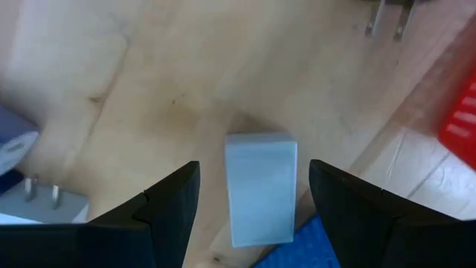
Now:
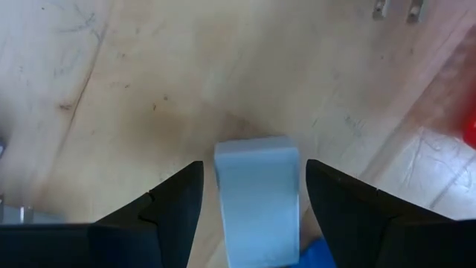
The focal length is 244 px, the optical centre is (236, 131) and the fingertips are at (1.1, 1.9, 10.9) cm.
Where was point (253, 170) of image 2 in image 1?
[258, 159]
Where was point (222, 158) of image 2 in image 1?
[230, 149]
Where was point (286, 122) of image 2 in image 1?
[287, 119]
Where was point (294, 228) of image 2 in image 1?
[290, 210]
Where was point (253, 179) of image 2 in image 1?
[257, 167]
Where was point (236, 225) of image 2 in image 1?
[241, 207]
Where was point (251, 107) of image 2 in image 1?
[258, 105]
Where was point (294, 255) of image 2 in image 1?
[290, 233]
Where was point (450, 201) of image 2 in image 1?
[425, 192]
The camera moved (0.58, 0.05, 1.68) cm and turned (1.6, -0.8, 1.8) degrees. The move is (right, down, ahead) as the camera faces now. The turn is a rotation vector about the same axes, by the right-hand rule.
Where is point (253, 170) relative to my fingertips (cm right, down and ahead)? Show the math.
In image 1: (258, 159)
Lens distortion: small
Without the rotation = (258, 159) rotated by (-1.6, 0.8, -1.8) degrees = (263, 165)
Disparity in x = 263 - 253 = 10 px
Pixels from centre = 263 - 236 = 27 px
Depth = (focal length × move right - pixels from centre × move ahead) / disparity = (244 × 0.58 - 27 × 1.68) / 10 = (141.52 - 45.36) / 10 = 96.16 / 10 = 9.6 cm
Right of the camera = (x - centre x) × depth / focal length = (253 - 236) × 9.6 / 244 = 0.7 cm
Down from the camera = (y - centre y) × depth / focal length = (170 - 131) × 9.6 / 244 = 1.5 cm
Offset = (right, down, depth) - fingertips = (0.7, 1.5, 9.6) - (1.1, 1.9, 10.9) = (-0.4, -0.4, -1.3) cm
Between the fingers? yes
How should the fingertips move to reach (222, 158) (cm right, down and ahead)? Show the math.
In image 1: (230, 149)
Lens distortion: small, but there's too little parallax to triangulate reliably
Depth ≈ 10.3 cm
Right of the camera = (x - centre x) × depth / focal length = (222 - 236) × 10.3 / 244 = -0.6 cm
Down from the camera = (y - centre y) × depth / focal length = (158 - 131) × 10.3 / 244 = 1.1 cm
Offset = (right, down, depth) - fingertips = (-0.6, 1.1, 10.3) - (1.1, 1.9, 10.9) = (-1.7, -0.8, -0.6) cm
Between the fingers? yes
